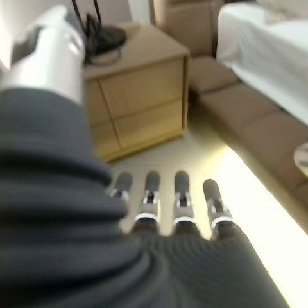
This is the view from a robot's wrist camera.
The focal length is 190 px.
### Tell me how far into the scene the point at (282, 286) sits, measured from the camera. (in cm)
46.0

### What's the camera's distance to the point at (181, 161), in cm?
68.6

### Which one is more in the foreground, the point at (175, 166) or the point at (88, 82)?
point at (88, 82)

